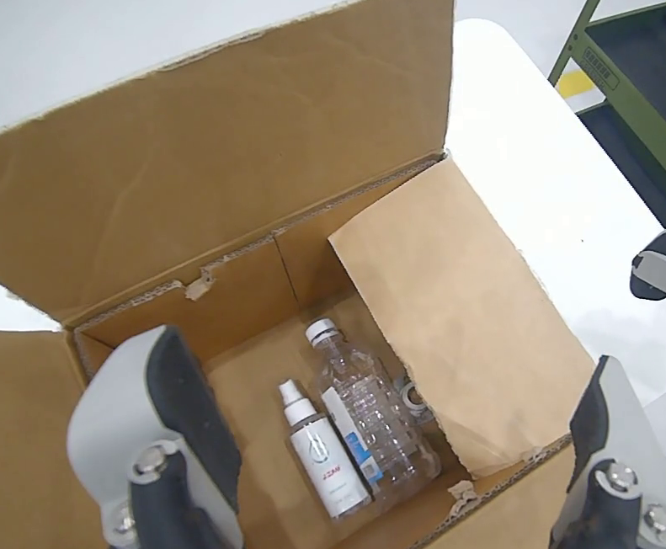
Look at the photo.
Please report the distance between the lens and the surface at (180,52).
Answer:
Roughly 1.532 meters
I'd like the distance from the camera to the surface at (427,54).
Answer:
Roughly 0.262 meters
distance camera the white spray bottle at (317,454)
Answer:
Roughly 0.338 meters
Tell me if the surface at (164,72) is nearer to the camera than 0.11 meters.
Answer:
Nope
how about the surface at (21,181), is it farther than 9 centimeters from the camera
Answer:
Yep
